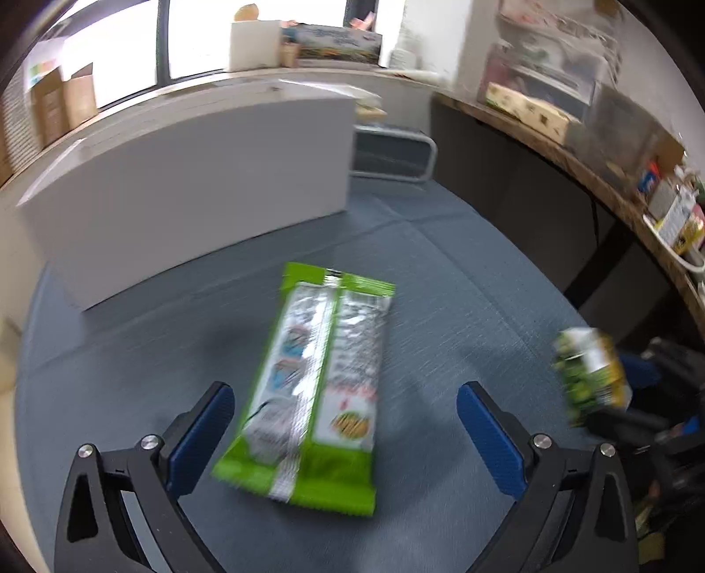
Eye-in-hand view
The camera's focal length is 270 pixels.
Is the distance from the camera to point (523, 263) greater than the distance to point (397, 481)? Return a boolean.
True
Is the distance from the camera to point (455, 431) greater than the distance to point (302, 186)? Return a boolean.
False
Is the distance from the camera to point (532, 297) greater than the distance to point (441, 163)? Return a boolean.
False
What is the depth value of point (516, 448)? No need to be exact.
0.06 metres.
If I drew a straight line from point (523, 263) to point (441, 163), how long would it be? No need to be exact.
0.62 metres.
